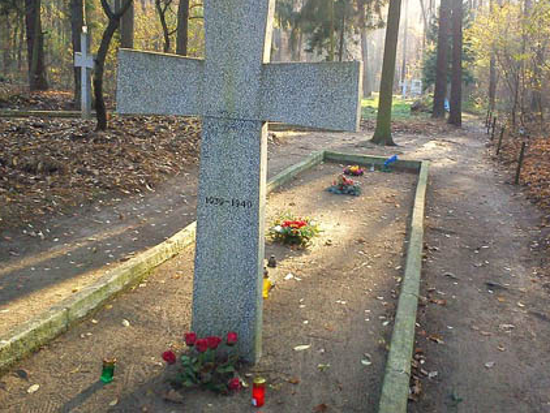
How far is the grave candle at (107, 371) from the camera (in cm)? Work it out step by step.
Endpoints: (110, 359), (105, 383)
Real size: about 16.4 cm
Size in the image = sqrt((110 - 105)^2 + (383 - 359)^2) = 25 px
Focal length: about 520 px
Distance from the camera = focal length * real size / size in the image = 520 * 16.4 / 25 = 341.1 cm
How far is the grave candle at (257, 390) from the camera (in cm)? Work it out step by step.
Endpoints: (259, 377), (257, 407)
Real size: about 18.6 cm
Size in the image = sqrt((259 - 257)^2 + (407 - 377)^2) = 30 px
Distance from the camera = focal length * real size / size in the image = 520 * 18.6 / 30 = 322.4 cm
